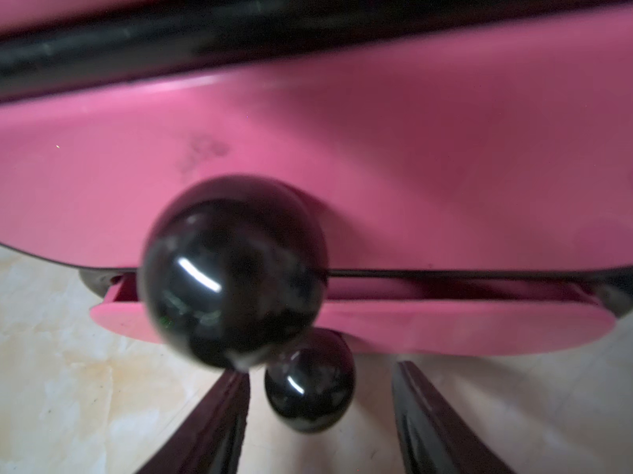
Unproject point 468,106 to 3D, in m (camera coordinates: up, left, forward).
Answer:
(0.019, -0.023, 0.040)

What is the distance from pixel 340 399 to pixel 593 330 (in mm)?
78

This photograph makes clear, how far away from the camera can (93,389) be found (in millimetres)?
140

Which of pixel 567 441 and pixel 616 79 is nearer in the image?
pixel 616 79

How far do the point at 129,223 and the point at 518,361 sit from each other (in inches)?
5.79

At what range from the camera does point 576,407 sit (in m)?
0.100

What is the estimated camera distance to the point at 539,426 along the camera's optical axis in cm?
9.9

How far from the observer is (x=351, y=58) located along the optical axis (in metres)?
0.038

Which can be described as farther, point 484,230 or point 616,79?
point 484,230

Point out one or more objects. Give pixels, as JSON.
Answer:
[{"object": "bottom drawer", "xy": [448, 324]}]

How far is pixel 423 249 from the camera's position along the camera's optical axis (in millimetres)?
63

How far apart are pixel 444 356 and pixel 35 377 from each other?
0.217 meters

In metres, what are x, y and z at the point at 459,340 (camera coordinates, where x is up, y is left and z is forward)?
(-0.033, -0.049, 0.091)

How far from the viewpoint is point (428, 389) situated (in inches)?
3.08

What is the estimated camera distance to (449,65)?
0.120 feet

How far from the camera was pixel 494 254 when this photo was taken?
0.063m

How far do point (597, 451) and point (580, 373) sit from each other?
2.4cm
